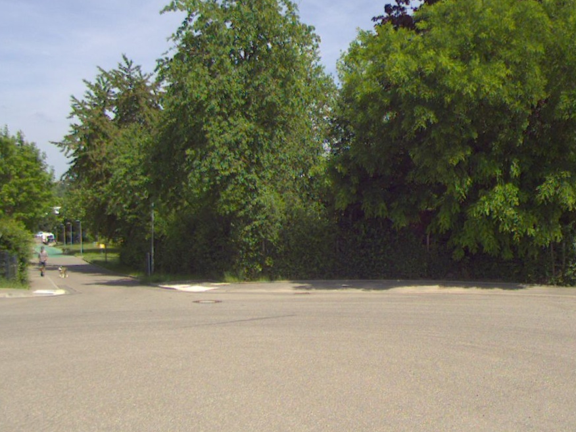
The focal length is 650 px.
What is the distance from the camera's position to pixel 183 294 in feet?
58.6

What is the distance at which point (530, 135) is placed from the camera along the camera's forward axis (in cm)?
2329

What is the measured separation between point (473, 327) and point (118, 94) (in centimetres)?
4178

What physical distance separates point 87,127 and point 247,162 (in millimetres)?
25695

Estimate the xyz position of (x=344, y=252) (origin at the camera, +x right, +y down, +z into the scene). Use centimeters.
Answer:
(197, 124, 2251)

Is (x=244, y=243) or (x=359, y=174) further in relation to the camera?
(x=244, y=243)

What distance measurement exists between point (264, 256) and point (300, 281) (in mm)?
2528

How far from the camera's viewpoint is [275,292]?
18184 mm

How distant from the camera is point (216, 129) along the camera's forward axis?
23.6 meters

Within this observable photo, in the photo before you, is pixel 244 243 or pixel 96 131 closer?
pixel 244 243

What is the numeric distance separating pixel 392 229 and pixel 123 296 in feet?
32.0

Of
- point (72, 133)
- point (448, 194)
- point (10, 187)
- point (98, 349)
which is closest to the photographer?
point (98, 349)

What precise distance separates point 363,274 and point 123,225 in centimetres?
2397

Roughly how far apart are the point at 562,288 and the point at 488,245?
314cm

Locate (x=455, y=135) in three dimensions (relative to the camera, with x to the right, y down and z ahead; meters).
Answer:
(4.81, -2.22, 18.51)

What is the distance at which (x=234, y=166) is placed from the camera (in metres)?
23.2

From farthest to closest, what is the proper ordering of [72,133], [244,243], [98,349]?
1. [72,133]
2. [244,243]
3. [98,349]

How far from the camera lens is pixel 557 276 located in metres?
20.2

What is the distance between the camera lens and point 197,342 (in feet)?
30.4

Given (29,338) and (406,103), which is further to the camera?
(406,103)

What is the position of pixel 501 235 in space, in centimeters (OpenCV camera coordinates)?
(690, 59, 2065)

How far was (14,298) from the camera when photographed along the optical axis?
15942mm

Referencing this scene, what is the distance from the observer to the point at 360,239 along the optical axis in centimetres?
2251
